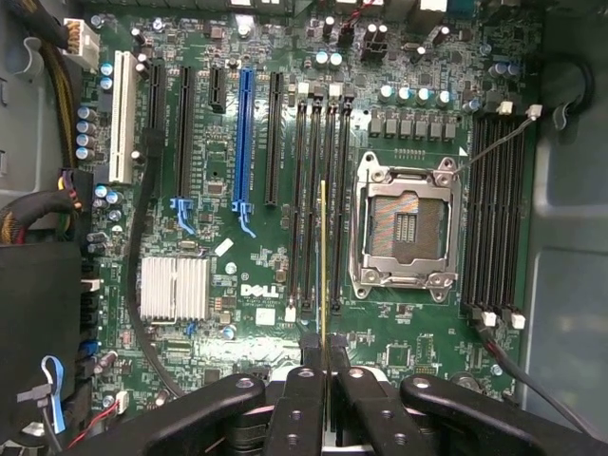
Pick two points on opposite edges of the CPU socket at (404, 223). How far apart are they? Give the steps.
Real span ≈ 8.4 cm
Edge pixels: (402, 287), (407, 167)
Span in pixels = sqrt((407 - 402)^2 + (287 - 167)^2) = 120 px
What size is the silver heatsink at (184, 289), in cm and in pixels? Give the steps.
Real span ≈ 4.5 cm
Edge pixels: (141, 288), (208, 290)
Span in pixels = sqrt((208 - 141)^2 + (290 - 288)^2) = 67 px
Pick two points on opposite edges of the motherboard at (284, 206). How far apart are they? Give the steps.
Real span ≈ 30.7 cm
Edge pixels: (95, 209), (529, 203)
Span in pixels = sqrt((529 - 95)^2 + (209 - 203)^2) = 434 px
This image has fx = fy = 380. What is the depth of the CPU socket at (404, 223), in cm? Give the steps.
Distance from the camera = focal length * real span / span in pixels = 380 * 8.4 / 120 = 26.6 cm
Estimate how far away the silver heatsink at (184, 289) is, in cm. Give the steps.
Distance from the camera = focal length * real span / span in pixels = 380 * 4.5 / 67 = 25.5 cm
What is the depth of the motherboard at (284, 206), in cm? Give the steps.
Distance from the camera = focal length * real span / span in pixels = 380 * 30.7 / 434 = 26.9 cm
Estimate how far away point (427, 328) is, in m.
0.268
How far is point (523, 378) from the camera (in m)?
0.218
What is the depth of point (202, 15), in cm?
25.7
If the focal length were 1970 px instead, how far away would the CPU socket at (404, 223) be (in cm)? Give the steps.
Distance from the camera = focal length * real span / span in pixels = 1970 * 8.4 / 120 = 137.9 cm
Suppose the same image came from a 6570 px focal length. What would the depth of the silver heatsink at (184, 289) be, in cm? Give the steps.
Distance from the camera = focal length * real span / span in pixels = 6570 * 4.5 / 67 = 441.3 cm
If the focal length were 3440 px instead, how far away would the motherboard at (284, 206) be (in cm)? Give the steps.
Distance from the camera = focal length * real span / span in pixels = 3440 * 30.7 / 434 = 243.3 cm
